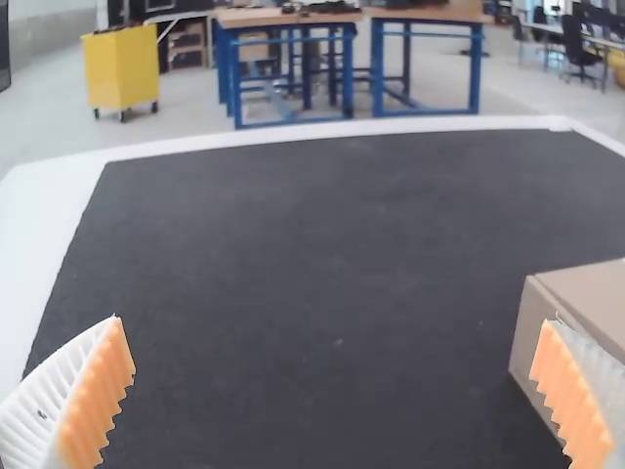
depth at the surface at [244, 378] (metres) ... 0.4
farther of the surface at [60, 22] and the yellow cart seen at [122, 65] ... surface at [60, 22]
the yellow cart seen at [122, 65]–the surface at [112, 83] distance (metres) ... 0.2
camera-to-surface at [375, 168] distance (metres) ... 0.8
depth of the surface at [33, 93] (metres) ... 5.9
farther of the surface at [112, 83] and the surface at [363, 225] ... surface at [112, 83]
